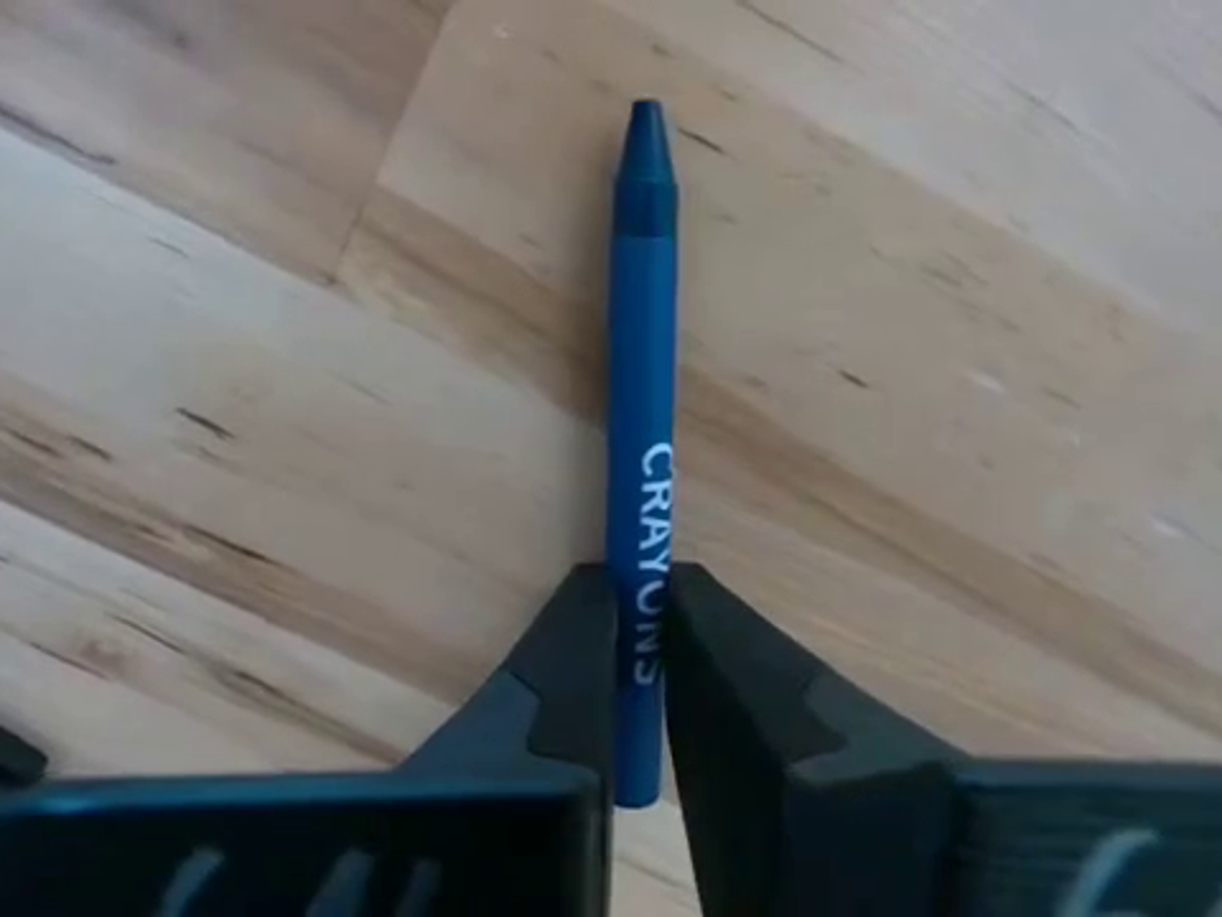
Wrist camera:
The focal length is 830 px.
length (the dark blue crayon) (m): 0.08
